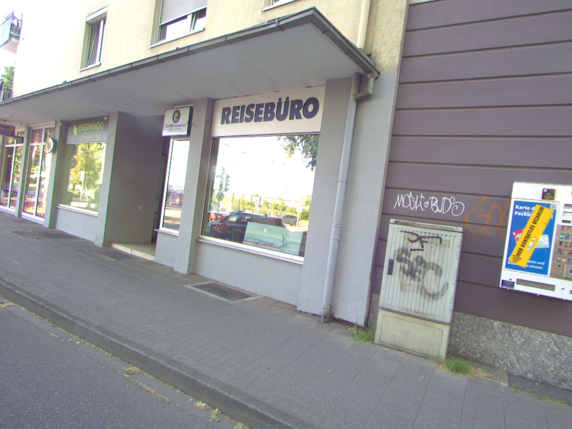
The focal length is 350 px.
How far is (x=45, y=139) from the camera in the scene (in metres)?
12.0

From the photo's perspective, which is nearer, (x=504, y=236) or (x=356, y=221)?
(x=504, y=236)

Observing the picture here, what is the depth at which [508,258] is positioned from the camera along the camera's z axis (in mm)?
3365

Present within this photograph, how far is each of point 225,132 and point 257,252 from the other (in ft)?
7.22

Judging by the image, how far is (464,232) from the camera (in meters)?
3.58

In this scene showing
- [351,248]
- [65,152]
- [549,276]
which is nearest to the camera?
[549,276]

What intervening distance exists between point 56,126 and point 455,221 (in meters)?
11.7

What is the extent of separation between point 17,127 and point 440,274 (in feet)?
51.6

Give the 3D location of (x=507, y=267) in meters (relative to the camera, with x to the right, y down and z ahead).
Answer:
(2.20, 0.51, 3.38)

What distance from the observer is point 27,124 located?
41.4 ft

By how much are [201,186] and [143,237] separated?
3.74 m

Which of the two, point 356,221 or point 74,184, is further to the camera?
point 74,184

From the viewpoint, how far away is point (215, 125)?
6558 millimetres

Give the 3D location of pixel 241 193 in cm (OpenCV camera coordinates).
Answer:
(-111, -50, 905)

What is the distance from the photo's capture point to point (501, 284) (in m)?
3.60

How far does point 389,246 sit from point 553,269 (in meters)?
1.60

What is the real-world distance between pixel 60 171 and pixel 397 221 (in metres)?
10.7

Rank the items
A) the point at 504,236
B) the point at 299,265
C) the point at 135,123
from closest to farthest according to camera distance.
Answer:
the point at 504,236 < the point at 299,265 < the point at 135,123

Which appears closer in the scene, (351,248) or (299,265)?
(351,248)

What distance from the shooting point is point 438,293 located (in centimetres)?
363

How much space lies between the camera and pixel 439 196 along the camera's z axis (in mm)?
3993

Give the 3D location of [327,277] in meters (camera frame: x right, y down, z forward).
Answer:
(0.54, 0.78, 4.52)

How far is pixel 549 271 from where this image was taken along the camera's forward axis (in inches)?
126
